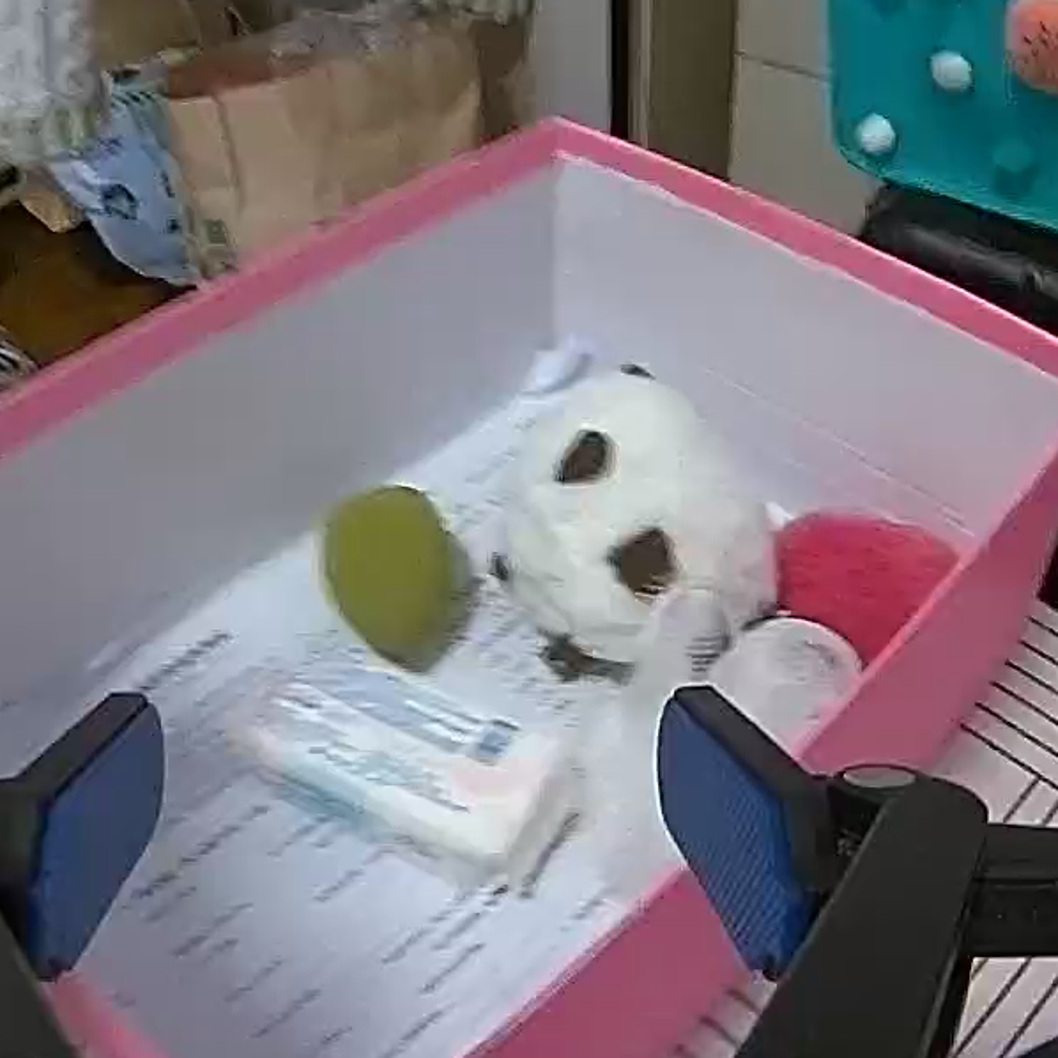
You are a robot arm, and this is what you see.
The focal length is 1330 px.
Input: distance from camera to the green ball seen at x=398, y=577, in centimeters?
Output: 39.1 cm
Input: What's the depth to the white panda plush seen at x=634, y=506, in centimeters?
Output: 35.4 cm
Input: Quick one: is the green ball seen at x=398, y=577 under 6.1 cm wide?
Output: yes
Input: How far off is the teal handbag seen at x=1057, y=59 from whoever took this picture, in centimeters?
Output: 71.8 cm
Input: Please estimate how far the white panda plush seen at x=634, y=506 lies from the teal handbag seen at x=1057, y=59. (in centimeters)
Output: 55.4 cm
